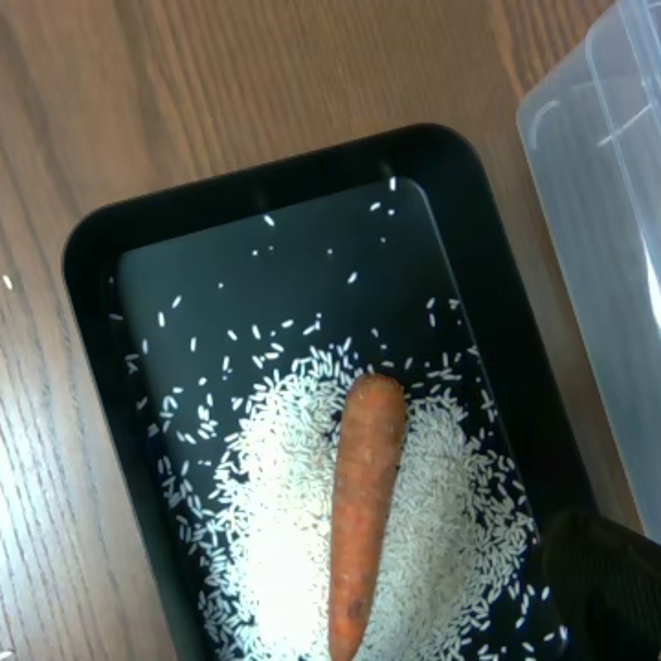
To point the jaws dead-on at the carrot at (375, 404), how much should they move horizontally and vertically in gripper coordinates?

4.9 centimeters right, then 7.0 centimeters down

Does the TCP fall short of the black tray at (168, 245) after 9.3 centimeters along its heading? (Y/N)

Y

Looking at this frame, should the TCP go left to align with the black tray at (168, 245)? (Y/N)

Y

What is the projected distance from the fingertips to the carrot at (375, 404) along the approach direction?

14.8 centimeters

